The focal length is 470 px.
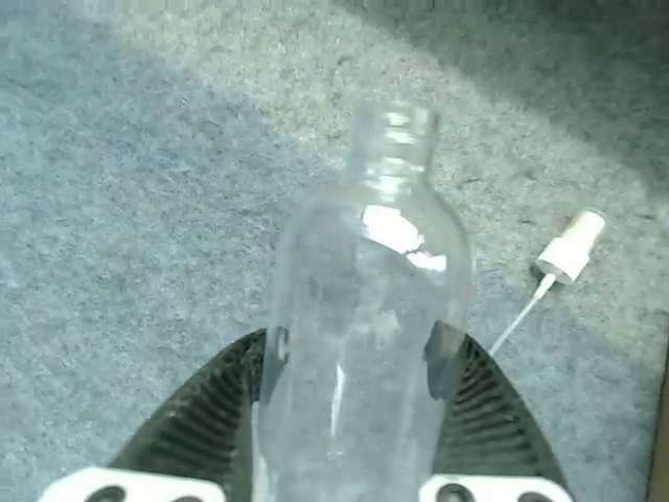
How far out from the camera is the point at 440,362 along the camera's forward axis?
0.114m

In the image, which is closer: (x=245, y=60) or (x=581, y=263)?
(x=581, y=263)

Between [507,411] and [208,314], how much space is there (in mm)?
216

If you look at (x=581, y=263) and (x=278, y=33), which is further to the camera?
(x=278, y=33)

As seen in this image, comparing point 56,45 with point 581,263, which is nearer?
point 581,263

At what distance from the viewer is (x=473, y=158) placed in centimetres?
27.9

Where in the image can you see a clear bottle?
(366,303)

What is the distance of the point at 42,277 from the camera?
0.917 feet

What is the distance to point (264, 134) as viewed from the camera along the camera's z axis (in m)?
0.282

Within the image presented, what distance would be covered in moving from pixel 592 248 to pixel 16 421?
0.351 m

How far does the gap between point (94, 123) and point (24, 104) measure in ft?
0.151

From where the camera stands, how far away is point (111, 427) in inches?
10.78

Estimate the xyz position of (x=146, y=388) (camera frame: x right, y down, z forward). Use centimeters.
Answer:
(-11.6, 7.9, 27.5)

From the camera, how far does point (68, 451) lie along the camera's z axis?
27.3 centimetres

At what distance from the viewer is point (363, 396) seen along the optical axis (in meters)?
0.114

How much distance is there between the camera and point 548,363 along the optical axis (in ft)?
0.894

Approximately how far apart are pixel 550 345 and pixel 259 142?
0.681 feet

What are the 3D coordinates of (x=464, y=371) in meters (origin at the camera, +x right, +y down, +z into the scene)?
(0.027, 0.028, 0.108)
